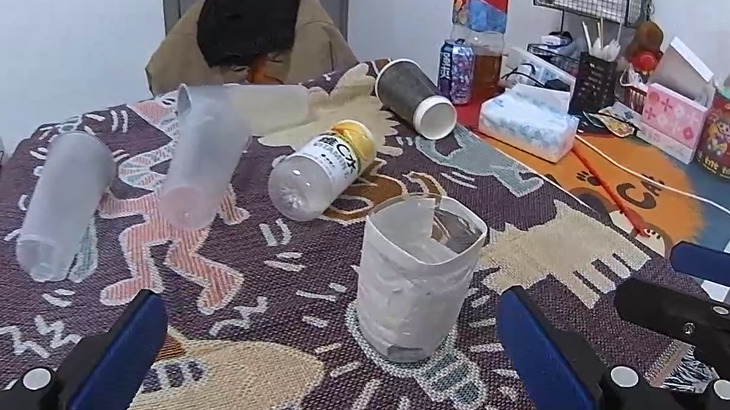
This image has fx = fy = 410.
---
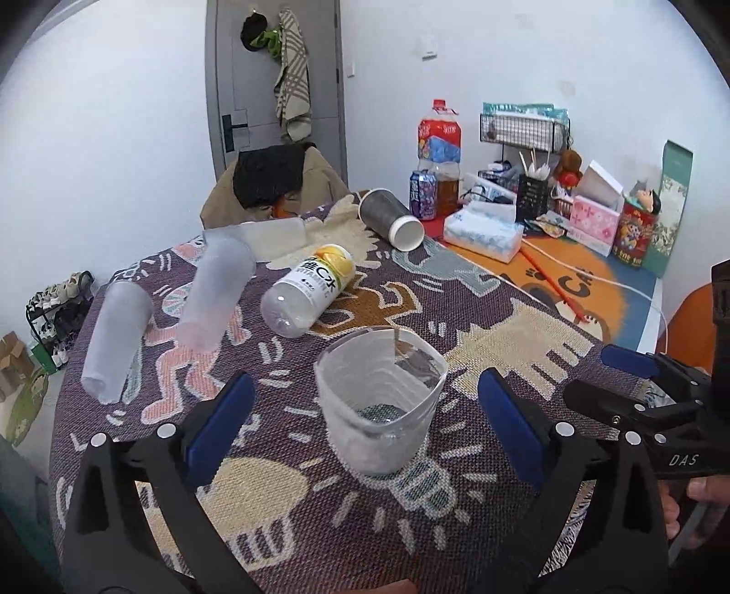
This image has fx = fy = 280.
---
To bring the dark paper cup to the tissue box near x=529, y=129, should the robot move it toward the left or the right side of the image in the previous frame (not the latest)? Right
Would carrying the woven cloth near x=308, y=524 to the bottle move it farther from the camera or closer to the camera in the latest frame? Farther
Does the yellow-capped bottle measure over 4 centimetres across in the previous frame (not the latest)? Yes
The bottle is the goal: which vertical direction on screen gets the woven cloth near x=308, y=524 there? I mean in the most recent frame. Up
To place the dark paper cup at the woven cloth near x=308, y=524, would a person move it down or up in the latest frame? Down
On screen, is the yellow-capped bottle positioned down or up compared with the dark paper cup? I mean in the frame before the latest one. Down
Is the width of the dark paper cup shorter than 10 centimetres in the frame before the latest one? Yes
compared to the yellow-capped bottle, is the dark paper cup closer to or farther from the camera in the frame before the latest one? Farther
